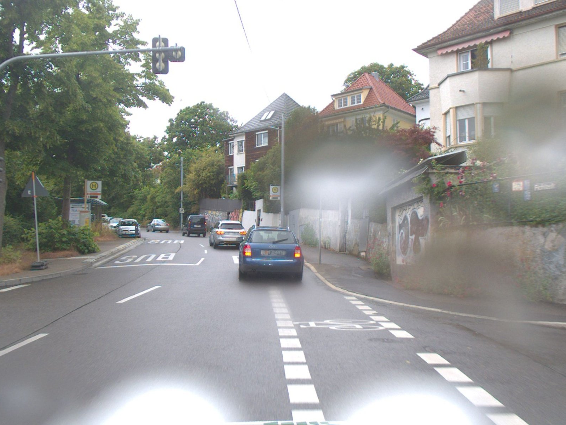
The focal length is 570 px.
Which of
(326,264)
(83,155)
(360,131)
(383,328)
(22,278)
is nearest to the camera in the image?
(383,328)

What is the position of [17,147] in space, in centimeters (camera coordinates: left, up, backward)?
(869, 202, -1863)

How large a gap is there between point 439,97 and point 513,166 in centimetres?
1734

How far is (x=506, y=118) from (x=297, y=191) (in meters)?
16.1

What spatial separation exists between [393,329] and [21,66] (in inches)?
584

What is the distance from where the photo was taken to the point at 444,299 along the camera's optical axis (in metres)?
11.4

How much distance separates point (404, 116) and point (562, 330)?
48.8 m

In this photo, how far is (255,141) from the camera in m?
62.0

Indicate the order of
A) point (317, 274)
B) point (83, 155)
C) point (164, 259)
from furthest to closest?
point (83, 155) → point (164, 259) → point (317, 274)

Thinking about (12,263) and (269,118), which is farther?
(269,118)

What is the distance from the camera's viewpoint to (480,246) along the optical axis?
12118mm

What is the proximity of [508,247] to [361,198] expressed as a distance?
40.6 ft

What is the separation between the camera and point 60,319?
28.4 feet

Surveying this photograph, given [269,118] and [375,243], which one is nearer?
[375,243]

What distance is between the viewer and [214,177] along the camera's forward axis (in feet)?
220

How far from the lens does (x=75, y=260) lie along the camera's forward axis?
21953mm

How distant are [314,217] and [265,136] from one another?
32.9m

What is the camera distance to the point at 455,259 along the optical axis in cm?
1251

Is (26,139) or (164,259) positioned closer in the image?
(26,139)

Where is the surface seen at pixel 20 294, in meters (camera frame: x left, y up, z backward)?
(5.75, -1.71, -12.49)

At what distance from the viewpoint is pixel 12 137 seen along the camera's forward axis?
17462 mm

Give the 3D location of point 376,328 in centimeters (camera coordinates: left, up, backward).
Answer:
(-132, -157, -810)

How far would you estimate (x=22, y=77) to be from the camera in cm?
1744
